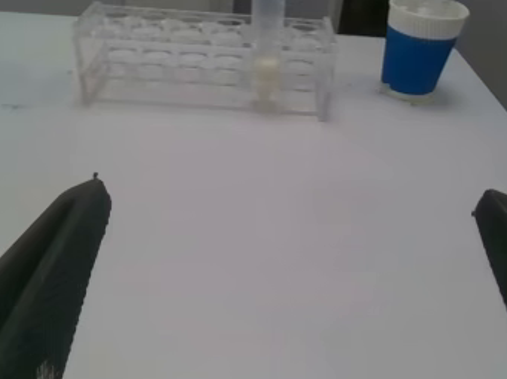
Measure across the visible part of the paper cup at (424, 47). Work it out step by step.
Physical size ≈ 6.2 cm
Opposite edges: (386, 43), (450, 51)
Size in the image = sqrt((450 - 386)^2 + (51 - 43)^2) = 64 px
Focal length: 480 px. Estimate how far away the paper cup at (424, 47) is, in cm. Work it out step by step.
Depth = focal length * physical size / size in the image = 480 * 6.2 / 64 = 46.5 cm
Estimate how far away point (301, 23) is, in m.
0.497
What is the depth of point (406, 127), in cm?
47.0
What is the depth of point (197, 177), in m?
0.385
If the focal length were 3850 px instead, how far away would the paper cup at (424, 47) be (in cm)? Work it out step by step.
Depth = focal length * physical size / size in the image = 3850 * 6.2 / 64 = 373.0 cm
